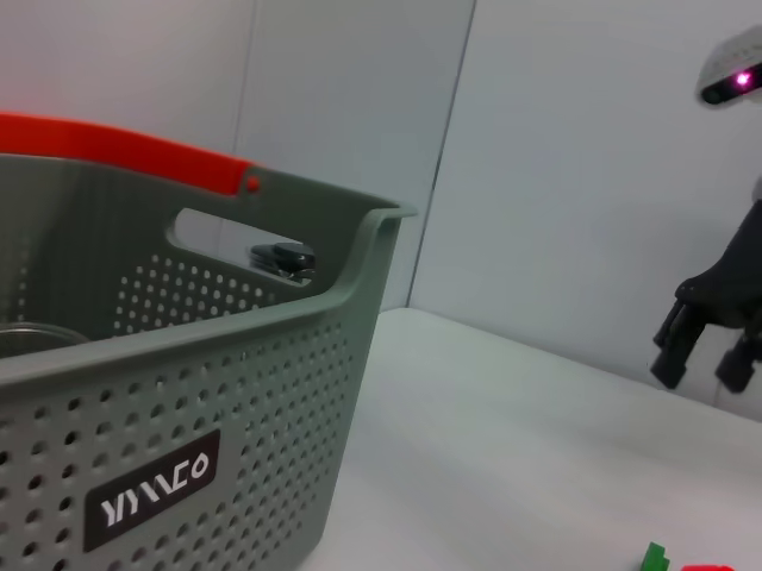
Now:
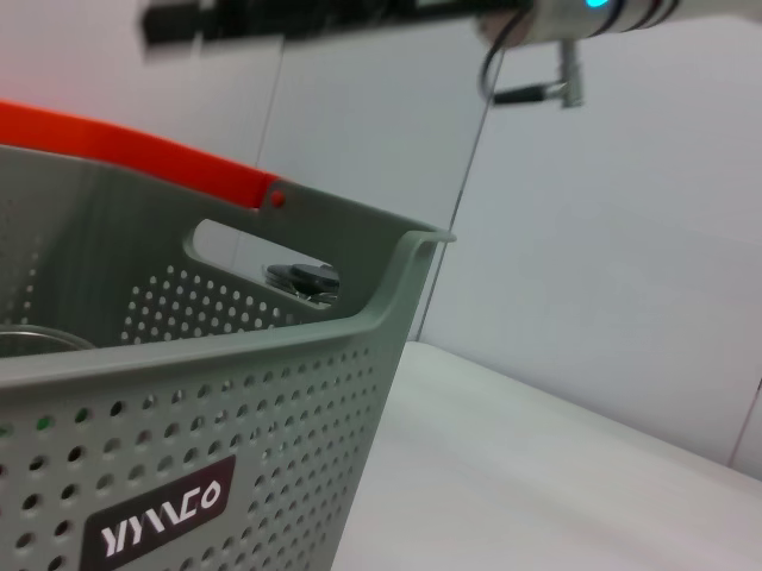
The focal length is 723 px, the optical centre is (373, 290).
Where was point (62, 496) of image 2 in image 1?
[63, 476]
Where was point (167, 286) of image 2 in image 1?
[153, 274]
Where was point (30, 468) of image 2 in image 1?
[31, 453]
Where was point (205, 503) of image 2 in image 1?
[195, 474]
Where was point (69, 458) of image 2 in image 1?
[66, 442]
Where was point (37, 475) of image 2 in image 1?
[38, 458]
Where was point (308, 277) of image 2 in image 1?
[291, 255]
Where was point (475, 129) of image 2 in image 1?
[449, 94]
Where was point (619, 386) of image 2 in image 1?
[604, 337]
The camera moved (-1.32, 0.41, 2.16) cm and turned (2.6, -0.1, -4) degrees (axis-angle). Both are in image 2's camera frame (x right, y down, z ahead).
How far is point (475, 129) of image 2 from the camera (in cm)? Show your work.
Match in image 1: (449, 94)
Lens distortion: small
With the camera's turn undone = (449, 94) rotated by (-2.6, 0.1, 4) degrees = (462, 134)
Shift in x = 462 - 475 = -13 px
Pixels from centre = 462 - 373 = 89 px
Depth = (focal length · move right - pixels from centre · move ahead) / shift = (723 · (-1.32) - 89 · 2.16) / (-13) = (-954.36 - 192.24) / (-13) = -1146.6 / (-13) = 88.2 cm
